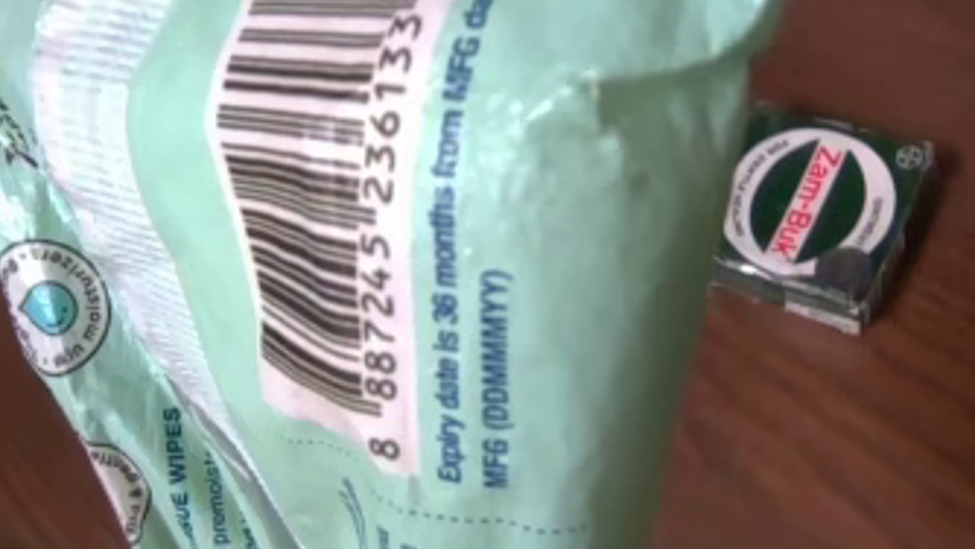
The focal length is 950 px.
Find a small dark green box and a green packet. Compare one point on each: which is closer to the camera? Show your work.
Small dark green box: at (827, 179), depth ≈ 31.6 cm
Green packet: at (494, 39), depth ≈ 5.5 cm
Depths: 5.5 < 31.6
Answer: green packet
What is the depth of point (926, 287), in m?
0.317
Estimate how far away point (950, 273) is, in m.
0.316
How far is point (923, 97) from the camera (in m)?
0.339
